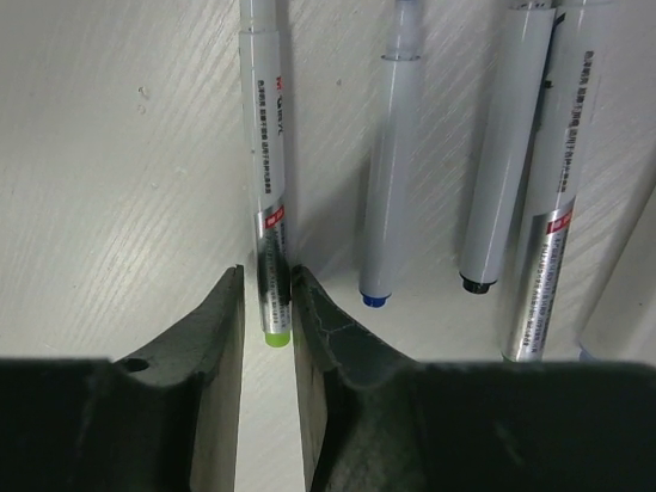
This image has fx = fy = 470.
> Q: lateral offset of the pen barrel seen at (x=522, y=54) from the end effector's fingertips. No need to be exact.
5cm right, more or less.
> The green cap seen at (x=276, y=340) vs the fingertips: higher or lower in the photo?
The green cap seen at (x=276, y=340) is lower in the photo.
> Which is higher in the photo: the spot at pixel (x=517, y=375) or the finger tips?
The finger tips are higher in the photo.
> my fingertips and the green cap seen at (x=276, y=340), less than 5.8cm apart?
Yes
